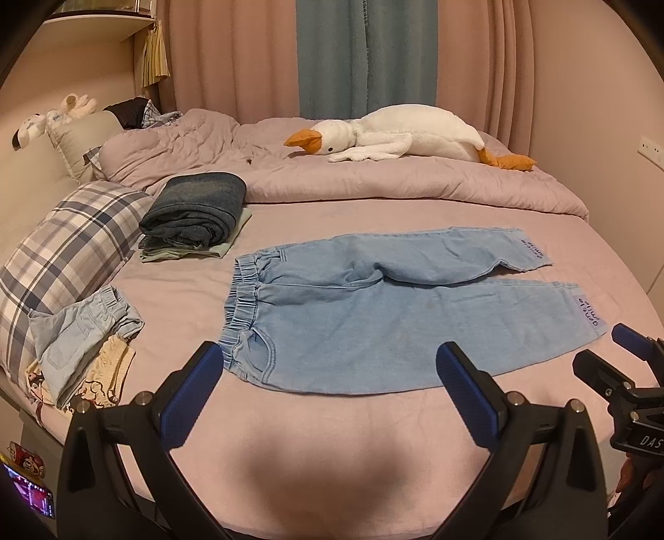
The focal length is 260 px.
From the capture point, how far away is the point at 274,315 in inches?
13.56

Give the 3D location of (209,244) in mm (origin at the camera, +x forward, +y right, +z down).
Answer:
(462, -240, -59)

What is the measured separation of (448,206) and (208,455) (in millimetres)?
675

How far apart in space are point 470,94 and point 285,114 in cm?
100.4

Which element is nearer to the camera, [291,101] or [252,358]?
[252,358]

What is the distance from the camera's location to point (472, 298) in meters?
0.344

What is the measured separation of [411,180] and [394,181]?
4.8 cm

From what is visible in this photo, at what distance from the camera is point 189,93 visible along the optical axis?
2.796 feet

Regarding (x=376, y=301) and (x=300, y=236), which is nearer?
(x=376, y=301)

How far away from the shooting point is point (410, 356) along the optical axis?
0.284 metres

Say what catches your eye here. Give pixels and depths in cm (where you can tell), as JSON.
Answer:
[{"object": "pink bed sheet", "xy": [332, 436], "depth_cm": 22.0}, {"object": "plaid pillow", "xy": [71, 254]}, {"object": "white goose plush", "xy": [399, 135], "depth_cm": 68.5}, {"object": "rumpled quilt", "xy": [374, 183], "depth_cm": 58.9}]

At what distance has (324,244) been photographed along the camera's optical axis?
17.93 inches

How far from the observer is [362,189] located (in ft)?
1.948

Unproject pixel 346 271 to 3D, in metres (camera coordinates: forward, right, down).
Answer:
(0.389, 0.023, -0.005)

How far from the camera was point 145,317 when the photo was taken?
33.4 centimetres

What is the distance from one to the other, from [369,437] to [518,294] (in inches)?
13.02

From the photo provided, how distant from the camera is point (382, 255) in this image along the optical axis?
404 millimetres

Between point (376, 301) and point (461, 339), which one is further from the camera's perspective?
point (376, 301)
